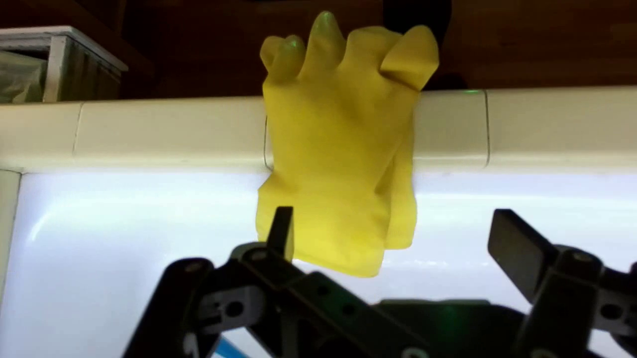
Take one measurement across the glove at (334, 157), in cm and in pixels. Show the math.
Actual span ≈ 16.0 cm
Endpoints: (319, 264), (353, 31)
Span in the image = √((353 − 319)² + (264 − 31)²) = 235 px
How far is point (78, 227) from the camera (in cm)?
33.6
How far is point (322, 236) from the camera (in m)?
0.250
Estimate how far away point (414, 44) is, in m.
0.225
